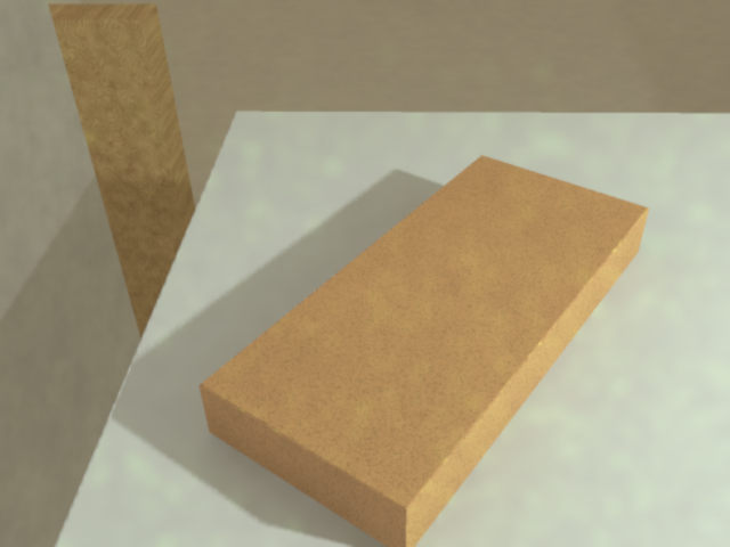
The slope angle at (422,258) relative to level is 0 degrees.
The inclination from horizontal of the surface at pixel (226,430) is 90 degrees.
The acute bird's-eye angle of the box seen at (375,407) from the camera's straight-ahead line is 38 degrees.
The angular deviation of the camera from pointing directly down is 52 degrees.
